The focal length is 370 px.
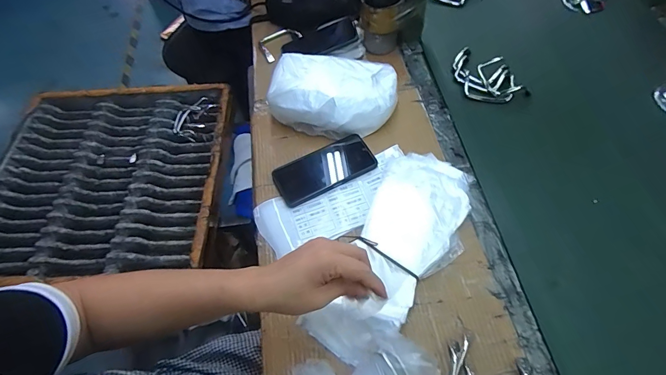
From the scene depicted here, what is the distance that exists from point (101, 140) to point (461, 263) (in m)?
0.913

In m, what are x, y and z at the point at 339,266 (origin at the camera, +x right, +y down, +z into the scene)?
(0.006, 0.077, 0.355)

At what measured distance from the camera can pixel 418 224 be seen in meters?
0.518

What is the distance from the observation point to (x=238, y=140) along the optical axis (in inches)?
38.89

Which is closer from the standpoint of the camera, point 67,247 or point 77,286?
point 77,286

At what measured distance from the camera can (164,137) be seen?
0.939 meters

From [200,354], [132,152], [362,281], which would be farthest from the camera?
[132,152]

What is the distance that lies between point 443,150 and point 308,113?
0.786 ft

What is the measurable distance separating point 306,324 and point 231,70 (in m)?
0.850

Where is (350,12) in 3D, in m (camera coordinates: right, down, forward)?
(0.037, -0.373, 0.779)

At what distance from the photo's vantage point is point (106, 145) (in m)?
0.937

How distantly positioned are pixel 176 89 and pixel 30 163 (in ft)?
1.293

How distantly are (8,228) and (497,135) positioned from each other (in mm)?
1036

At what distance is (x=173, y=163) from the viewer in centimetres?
90.7

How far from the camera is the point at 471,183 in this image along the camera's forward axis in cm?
57.7

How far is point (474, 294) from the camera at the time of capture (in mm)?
496

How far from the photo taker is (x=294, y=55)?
66.2 cm

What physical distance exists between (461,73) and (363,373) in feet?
1.833

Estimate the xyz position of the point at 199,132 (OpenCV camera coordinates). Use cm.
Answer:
(-34.8, -14.3, 95.6)

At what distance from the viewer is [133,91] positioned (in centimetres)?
101.8

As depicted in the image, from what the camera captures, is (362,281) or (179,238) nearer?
(362,281)

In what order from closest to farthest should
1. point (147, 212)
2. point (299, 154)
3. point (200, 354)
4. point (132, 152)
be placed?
1. point (200, 354)
2. point (299, 154)
3. point (147, 212)
4. point (132, 152)

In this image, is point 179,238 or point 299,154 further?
point 179,238
